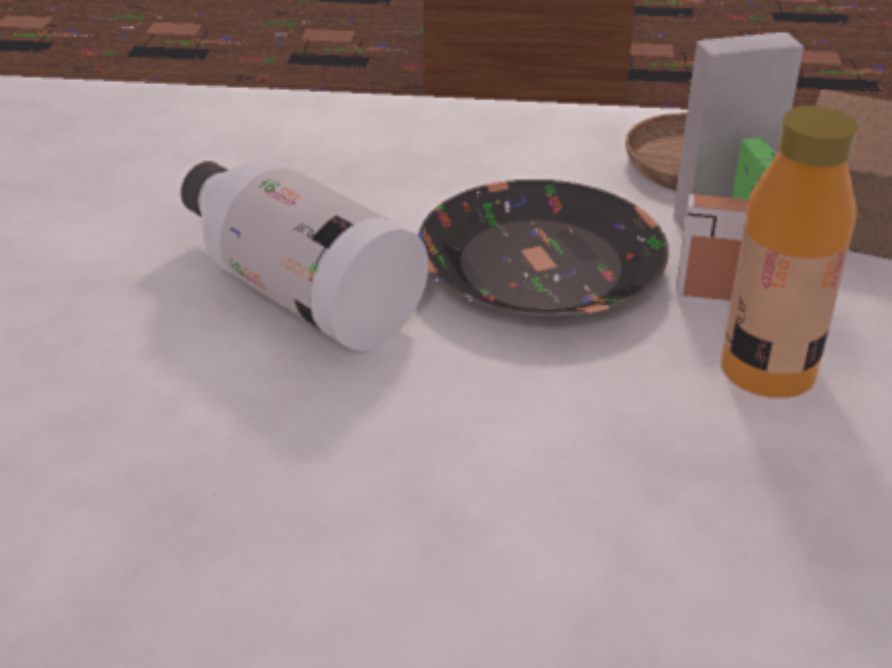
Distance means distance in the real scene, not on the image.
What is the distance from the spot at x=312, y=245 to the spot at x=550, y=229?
16.6 centimeters
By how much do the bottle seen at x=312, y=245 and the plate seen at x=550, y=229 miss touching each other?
1.1 centimeters
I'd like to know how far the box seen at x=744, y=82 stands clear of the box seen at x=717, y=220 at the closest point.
4.8 centimeters
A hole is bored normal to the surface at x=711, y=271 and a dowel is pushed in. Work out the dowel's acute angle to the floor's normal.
90°
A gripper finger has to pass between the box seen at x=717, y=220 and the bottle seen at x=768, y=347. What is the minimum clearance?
3.0 centimeters
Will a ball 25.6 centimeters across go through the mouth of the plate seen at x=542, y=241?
no
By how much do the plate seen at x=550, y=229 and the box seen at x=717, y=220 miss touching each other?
0.6 centimeters
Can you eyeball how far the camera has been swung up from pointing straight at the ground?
53°
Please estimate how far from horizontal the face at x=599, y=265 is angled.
0°
